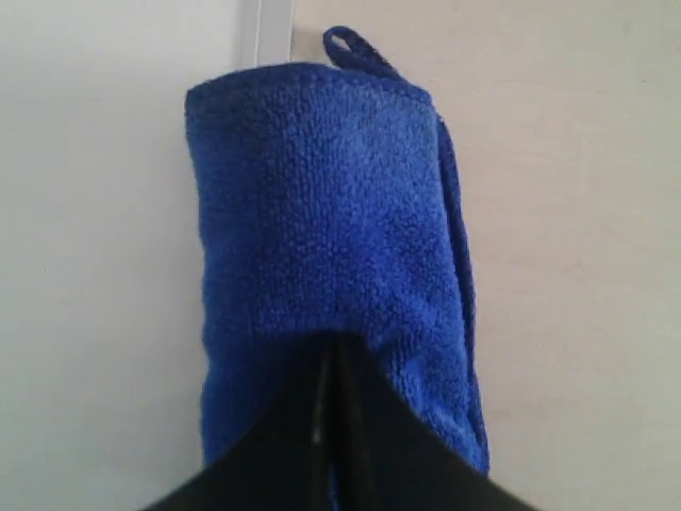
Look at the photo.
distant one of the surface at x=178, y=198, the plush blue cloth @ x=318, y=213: surface at x=178, y=198
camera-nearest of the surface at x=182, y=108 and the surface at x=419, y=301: surface at x=419, y=301
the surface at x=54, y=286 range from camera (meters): 0.14
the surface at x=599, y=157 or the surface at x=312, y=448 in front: surface at x=312, y=448
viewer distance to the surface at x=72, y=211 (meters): 0.15
